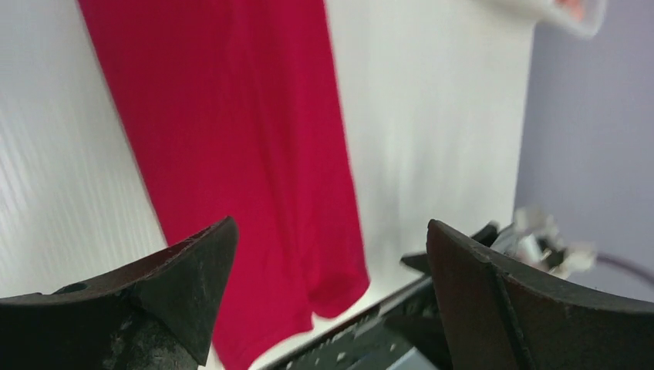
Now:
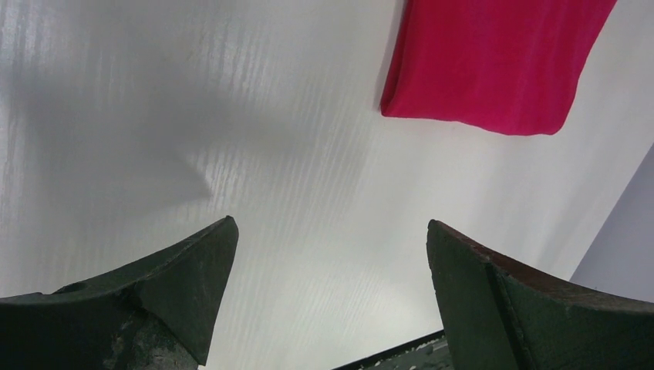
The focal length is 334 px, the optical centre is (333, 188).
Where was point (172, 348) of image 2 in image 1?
on the gripper
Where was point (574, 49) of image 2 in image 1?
[326, 80]
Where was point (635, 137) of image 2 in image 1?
[490, 94]
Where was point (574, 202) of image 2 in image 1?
[448, 172]
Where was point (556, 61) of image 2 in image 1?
[310, 97]
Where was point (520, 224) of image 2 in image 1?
[384, 215]
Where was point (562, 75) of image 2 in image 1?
[324, 103]
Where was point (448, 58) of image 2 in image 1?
[183, 149]
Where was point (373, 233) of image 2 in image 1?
hidden
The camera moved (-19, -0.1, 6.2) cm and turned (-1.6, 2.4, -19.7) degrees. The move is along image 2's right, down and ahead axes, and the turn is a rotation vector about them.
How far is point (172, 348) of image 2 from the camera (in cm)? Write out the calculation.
Match in image 1: it moves with the camera, so can't triangulate
Depth ≈ 9.0 cm
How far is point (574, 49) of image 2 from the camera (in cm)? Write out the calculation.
Match in image 1: (326, 80)
Lens distortion: small
With the camera's turn undone = (326, 80) rotated by (1.6, -2.4, 19.7) degrees = (351, 71)
Disparity in x = 351 - 574 = -223 px
Pixels from centre = 351 - 333 = 18 px
Depth = (focal length × move right - pixels from centre × move ahead) / disparity = (334 × (-19) - 18 × 6.2) / (-223) = (-6346 - 111.6) / (-223) = -6457.6 / (-223) = 29.0 cm
